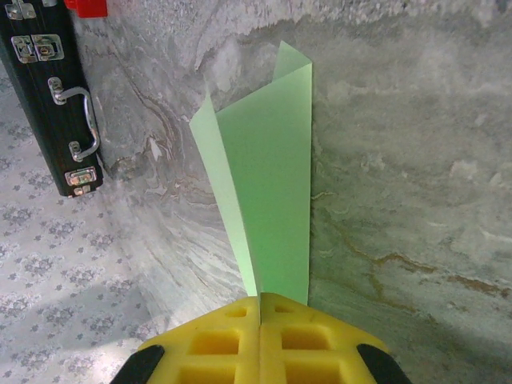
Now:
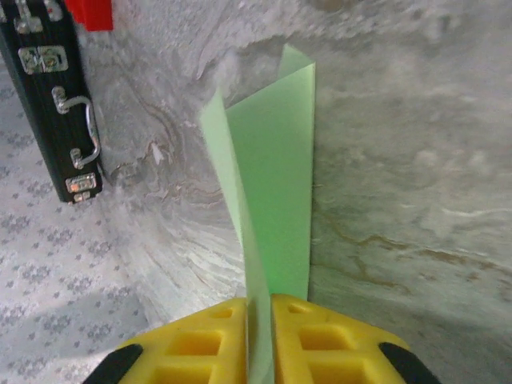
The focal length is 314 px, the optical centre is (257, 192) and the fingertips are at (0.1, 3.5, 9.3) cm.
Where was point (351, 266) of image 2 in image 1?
[365, 284]
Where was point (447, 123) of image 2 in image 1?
[495, 129]
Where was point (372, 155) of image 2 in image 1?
[395, 163]
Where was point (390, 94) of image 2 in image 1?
[422, 91]
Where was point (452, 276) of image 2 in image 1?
[489, 309]
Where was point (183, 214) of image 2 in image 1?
[182, 212]
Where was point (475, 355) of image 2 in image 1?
out of view
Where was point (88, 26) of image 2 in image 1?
[80, 12]
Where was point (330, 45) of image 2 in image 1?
[347, 31]
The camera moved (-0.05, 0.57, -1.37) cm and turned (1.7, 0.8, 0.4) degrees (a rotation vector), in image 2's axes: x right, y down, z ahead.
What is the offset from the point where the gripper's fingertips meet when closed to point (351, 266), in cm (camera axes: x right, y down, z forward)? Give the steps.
Match in image 1: (365, 284)
Lens distortion: small
Corrected for the turn = (365, 284) rotated by (-1.7, -0.8, -0.4) degrees = (362, 293)
Parallax in y = 293 - 266 = 27 px
Pixels from centre = 293 - 192 = 101 px
Depth = (focal length · move down - pixels from centre · move ahead) / parallax = (314 · 0.57 - 101 · (-1.37)) / 27 = (178.98 - (-138.37)) / 27 = 317.35 / 27 = 11.8 cm
Right of the camera = (x - centre x) · depth / focal length = (351 - 257) · 11.8 / 314 = 3.5 cm
Down from the camera = (y - centre y) · depth / focal length = (266 - 192) · 11.8 / 314 = 2.8 cm
From the fingertips = (right, down, depth) - fingertips = (3.5, 2.8, 11.8) - (0.1, 3.5, 9.3) = (3.4, -0.7, 2.5) cm
Would closing now pinch that exact spot? no
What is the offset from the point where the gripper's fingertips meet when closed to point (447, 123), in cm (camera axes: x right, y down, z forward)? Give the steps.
Match in image 1: (495, 129)
Lens distortion: small
Corrected for the turn = (495, 129) rotated by (-1.7, -0.8, -0.4) degrees = (486, 138)
Parallax in x = 486 - 447 = 39 px
Pixels from centre = 486 - 257 = 229 px
Depth = (focal length · move right - pixels from centre · move ahead) / parallax = (314 · (-0.05) - 229 · (-1.37)) / 39 = (-15.7 - (-313.73)) / 39 = 298.03 / 39 = 7.6 cm
Right of the camera = (x - centre x) · depth / focal length = (447 - 257) · 7.6 / 314 = 4.6 cm
Down from the camera = (y - centre y) · depth / focal length = (123 - 192) · 7.6 / 314 = -1.7 cm
From the fingertips = (right, down, depth) - fingertips = (4.6, -1.7, 7.6) - (0.1, 3.5, 9.3) = (4.5, -5.2, -1.7) cm
Would closing now pinch that exact spot? no
